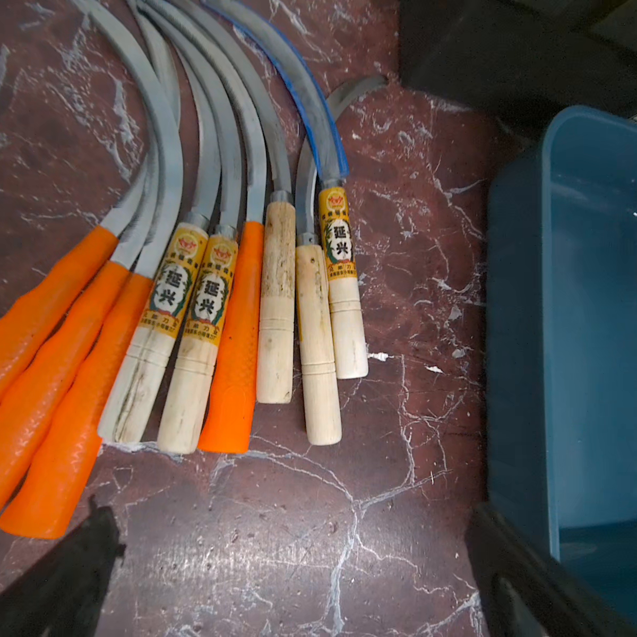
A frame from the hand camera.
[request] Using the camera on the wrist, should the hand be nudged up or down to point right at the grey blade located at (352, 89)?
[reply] up
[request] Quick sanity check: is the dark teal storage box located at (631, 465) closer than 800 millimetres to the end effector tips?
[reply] yes
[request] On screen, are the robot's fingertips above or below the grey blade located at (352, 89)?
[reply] below
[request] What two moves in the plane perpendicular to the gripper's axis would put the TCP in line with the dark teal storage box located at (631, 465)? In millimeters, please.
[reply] 325 millimetres right, then 185 millimetres down
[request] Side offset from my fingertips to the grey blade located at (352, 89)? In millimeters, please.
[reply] 48 millimetres right
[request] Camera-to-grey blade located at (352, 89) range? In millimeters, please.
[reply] 290 millimetres
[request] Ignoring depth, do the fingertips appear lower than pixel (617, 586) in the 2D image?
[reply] no
